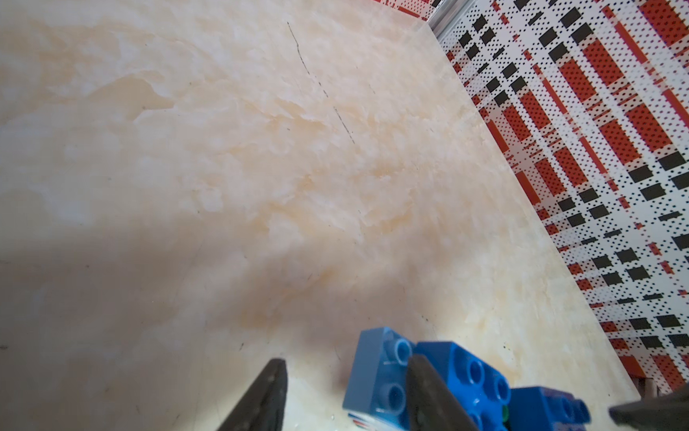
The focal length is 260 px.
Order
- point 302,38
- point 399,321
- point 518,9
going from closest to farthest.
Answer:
point 399,321 < point 302,38 < point 518,9

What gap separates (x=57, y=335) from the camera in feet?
0.377

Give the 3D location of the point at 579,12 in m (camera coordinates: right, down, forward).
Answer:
(0.374, -0.303, 0.425)

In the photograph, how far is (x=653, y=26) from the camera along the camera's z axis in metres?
0.374

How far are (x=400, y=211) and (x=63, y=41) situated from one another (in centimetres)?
26.8

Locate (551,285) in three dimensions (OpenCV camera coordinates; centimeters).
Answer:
(30.2, 9.5, 38.3)

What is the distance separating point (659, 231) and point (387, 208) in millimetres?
474

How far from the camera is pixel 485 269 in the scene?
0.309 m

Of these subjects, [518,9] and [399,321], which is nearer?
[399,321]

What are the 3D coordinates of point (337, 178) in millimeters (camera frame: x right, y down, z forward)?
(-6, -31, 240)

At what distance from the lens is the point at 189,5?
0.226 meters

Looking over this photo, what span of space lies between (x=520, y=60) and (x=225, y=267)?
59.8 cm

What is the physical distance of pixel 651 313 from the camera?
43.3 centimetres

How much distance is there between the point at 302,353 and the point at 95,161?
0.158 meters

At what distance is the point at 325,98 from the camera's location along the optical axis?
0.902 feet

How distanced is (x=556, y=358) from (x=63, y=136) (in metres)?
0.490

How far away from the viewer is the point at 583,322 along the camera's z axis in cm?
39.4

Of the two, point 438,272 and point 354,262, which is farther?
point 438,272

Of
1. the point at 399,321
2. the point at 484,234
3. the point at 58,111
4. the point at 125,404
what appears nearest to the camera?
the point at 125,404

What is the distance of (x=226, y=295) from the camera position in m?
0.156

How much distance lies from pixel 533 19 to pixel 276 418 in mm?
647

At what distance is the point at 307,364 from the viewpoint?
16.5cm

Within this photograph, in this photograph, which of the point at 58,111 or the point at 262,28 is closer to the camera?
the point at 58,111
